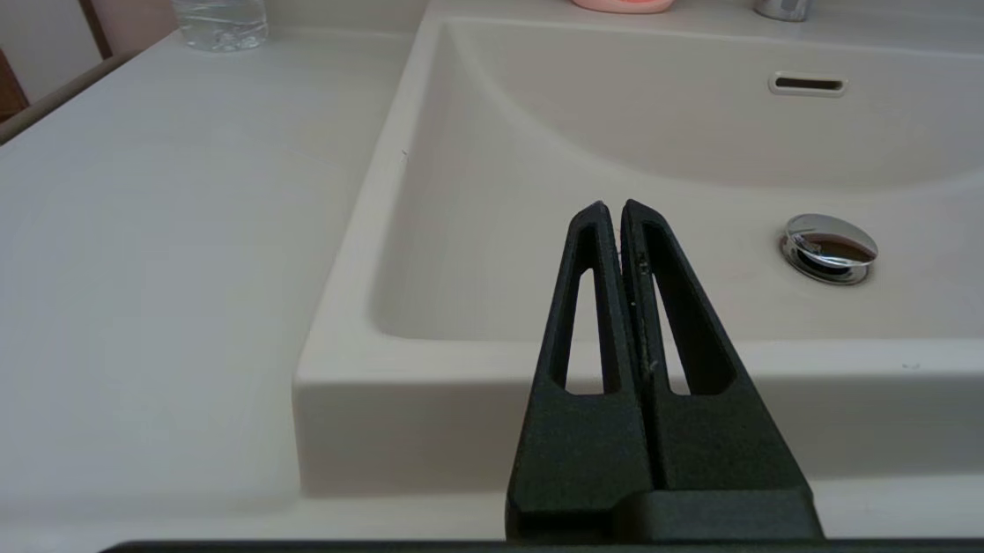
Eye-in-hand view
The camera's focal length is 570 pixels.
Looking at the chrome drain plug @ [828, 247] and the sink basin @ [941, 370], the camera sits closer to the sink basin.
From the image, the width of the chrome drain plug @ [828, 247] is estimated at 2.5 inches.
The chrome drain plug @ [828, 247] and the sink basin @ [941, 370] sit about 9.5 inches from each other.
